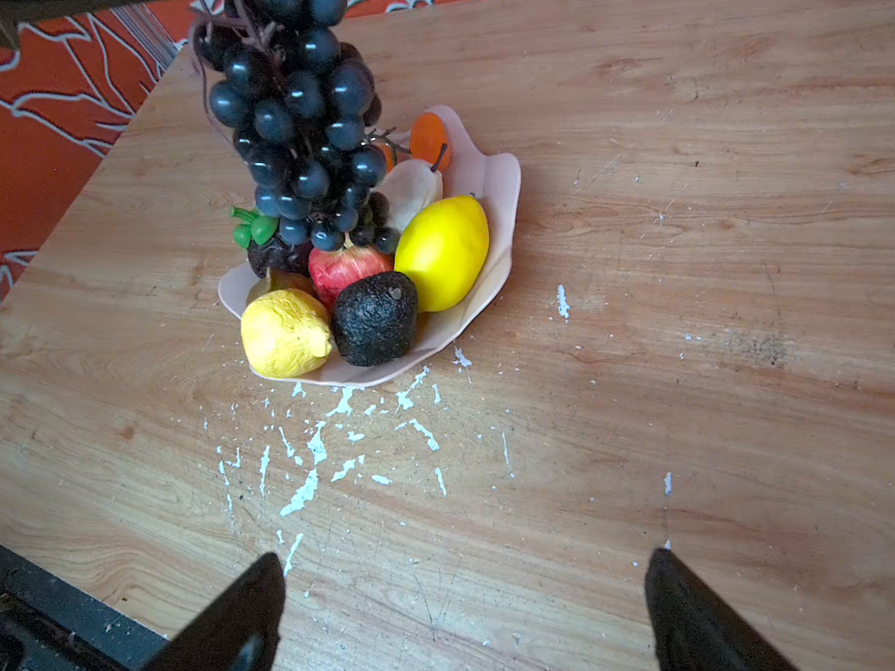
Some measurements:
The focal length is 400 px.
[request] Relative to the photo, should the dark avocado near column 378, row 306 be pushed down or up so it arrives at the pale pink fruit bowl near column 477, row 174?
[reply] up
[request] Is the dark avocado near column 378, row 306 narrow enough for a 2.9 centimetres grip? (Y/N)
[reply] N
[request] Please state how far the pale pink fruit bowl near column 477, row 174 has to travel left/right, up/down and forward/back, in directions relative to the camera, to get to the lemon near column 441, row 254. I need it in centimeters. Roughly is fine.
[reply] 3 centimetres to the left, then 7 centimetres down, then 5 centimetres back
